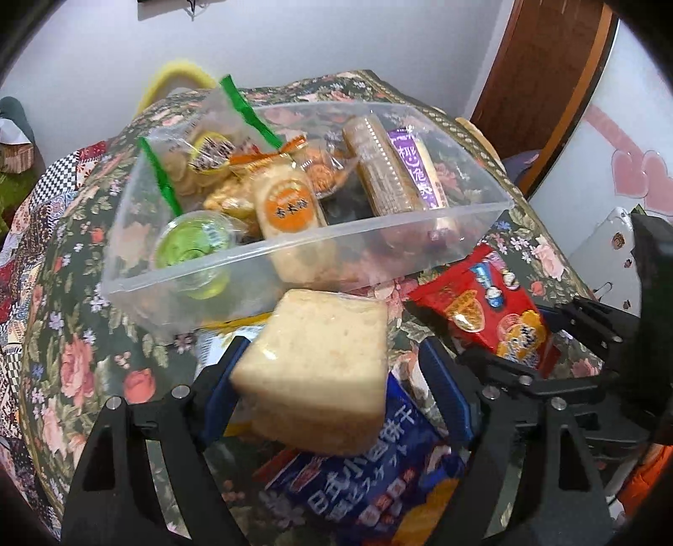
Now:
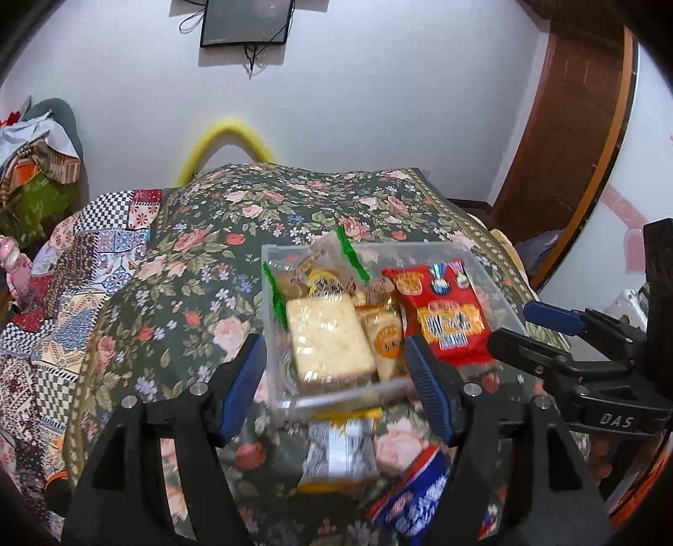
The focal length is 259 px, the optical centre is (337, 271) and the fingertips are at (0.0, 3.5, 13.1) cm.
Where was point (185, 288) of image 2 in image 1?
[95, 207]
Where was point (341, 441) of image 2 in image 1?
[223, 350]
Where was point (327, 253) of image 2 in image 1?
[213, 112]
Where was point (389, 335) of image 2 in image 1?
[284, 195]
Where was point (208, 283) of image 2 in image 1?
[116, 195]
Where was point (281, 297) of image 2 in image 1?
[166, 176]
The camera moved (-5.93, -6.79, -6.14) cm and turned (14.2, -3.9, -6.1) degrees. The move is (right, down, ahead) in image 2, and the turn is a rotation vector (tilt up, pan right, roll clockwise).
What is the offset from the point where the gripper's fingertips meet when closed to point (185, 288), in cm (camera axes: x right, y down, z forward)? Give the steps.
In image 1: (95, 207)
Lens distortion: too large to triangulate
Depth by eye ≈ 27.1 cm
Right of the camera ≈ -18.2 cm
Down from the camera ≈ 2.0 cm
Offset = (right, down, depth) − fingertips = (-18.2, 2.0, 27.1) − (0.0, 3.5, 13.1) = (-18.2, -1.5, 14.0) cm
Between the fingers? no
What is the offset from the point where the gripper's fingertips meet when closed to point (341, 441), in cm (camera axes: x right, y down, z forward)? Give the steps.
In image 1: (223, 350)
Lens distortion: too large to triangulate
Depth by eye ≈ 17.2 cm
Right of the camera ≈ 0.3 cm
Down from the camera ≈ 13.3 cm
Offset = (right, down, depth) − fingertips = (0.3, 13.3, 17.2) − (0.0, 3.5, 13.1) = (0.3, 9.8, 4.1) cm
Between the fingers? no
